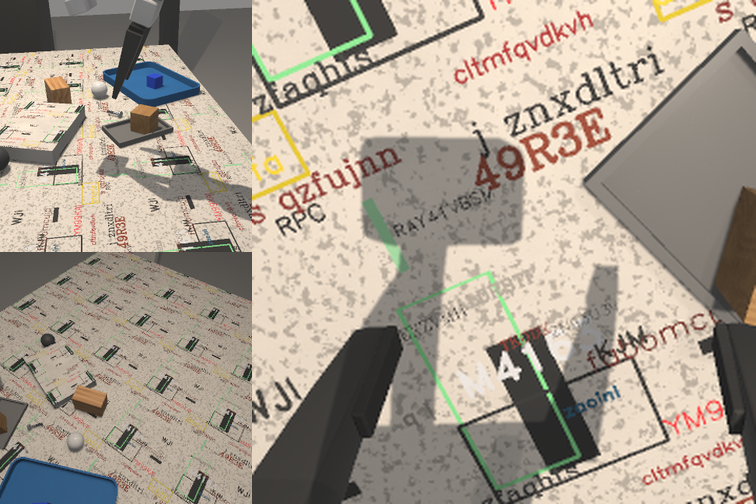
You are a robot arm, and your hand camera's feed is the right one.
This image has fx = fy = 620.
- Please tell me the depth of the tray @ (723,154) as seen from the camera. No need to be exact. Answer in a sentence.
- By my estimate, the tray @ (723,154) is 232 mm from the camera.
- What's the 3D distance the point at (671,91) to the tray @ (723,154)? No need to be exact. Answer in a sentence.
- As the crow flies, the point at (671,91) to the tray @ (723,154) is 31 mm.
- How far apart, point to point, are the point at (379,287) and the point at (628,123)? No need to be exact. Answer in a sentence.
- The point at (379,287) and the point at (628,123) sit about 119 mm from each other.
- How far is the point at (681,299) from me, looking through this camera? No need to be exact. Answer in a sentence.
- From where the picture was taken, the point at (681,299) is about 253 mm away.
